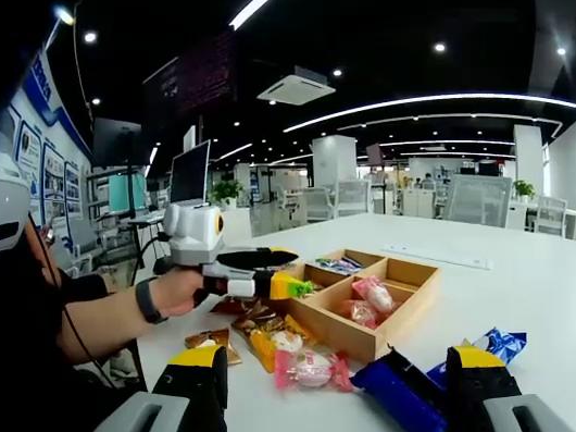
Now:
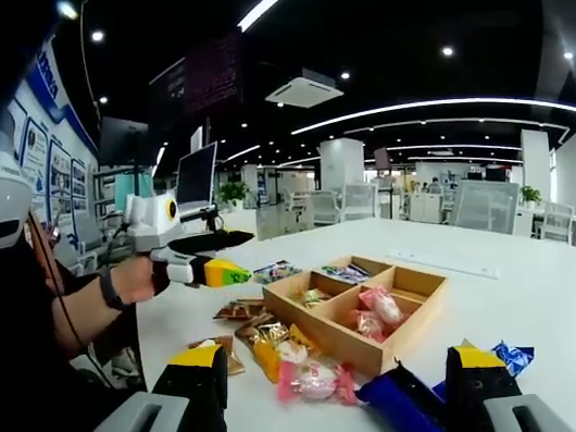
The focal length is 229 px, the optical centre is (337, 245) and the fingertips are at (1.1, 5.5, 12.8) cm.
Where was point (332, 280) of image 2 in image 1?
[325, 271]
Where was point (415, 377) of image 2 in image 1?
[409, 361]
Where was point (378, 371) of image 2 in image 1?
[372, 357]
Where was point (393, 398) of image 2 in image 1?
[388, 384]
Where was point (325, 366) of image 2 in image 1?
[320, 355]
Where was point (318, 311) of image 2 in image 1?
[313, 302]
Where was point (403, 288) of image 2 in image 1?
[396, 279]
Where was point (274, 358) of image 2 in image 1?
[270, 348]
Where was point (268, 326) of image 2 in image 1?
[264, 318]
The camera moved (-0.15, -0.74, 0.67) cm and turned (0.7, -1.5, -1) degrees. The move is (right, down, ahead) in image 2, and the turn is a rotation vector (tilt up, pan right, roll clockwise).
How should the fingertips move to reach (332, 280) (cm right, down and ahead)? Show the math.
Same point in image 1: (325, 271)
Lens distortion: small
With the camera's turn undone = (325, 271) rotated by (-0.7, 1.5, 1) degrees = (331, 274)
Parallax in y = 274 − 280 = -6 px, too small to triangulate
Depth ≈ 34.9 cm
Right of the camera = (x − centre x) × depth / focal length = (332 − 337) × 34.9 / 229 = -0.8 cm
Down from the camera = (y − centre y) × depth / focal length = (280 − 245) × 34.9 / 229 = 5.3 cm
Offset = (right, down, depth) − fingertips = (-0.8, 5.3, 34.9) − (1.1, 5.5, 12.8) = (-1.9, -0.2, 22.1) cm
Is that point where the fingertips would close? no
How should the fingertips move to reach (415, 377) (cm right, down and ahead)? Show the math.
Same point in image 1: (409, 361)
Lens distortion: too large to triangulate
Depth ≈ 14.5 cm
Right of the camera ≈ 5.9 cm
Down from the camera ≈ 9.9 cm
Offset = (right, down, depth) − fingertips = (5.9, 9.9, 14.5) − (1.1, 5.5, 12.8) = (4.8, 4.4, 1.7) cm
Is that point where the fingertips would close? no
